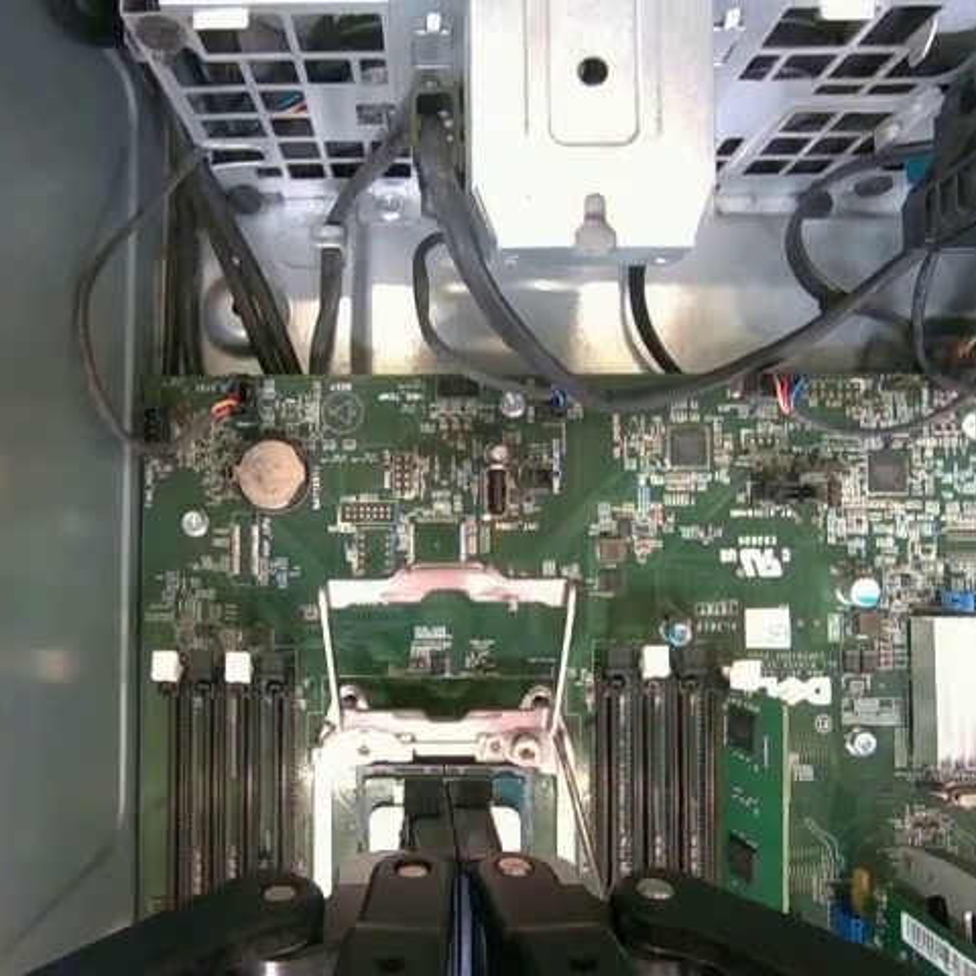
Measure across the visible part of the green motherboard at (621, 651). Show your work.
Physical size ≈ 23.1 cm
Edges: (141, 641), (955, 658)
Size in pixels = √((955 − 141)² + (658 − 641)²) = 814 px
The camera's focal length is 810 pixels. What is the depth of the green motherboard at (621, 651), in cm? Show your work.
Depth = focal length × physical size / size in pixels = 810 × 23.1 / 814 = 23.0 cm
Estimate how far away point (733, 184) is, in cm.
25.0
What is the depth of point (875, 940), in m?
0.21
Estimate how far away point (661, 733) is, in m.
0.23
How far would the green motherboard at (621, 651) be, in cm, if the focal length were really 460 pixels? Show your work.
Depth = focal length × physical size / size in pixels = 460 × 23.1 / 814 = 13.1 cm
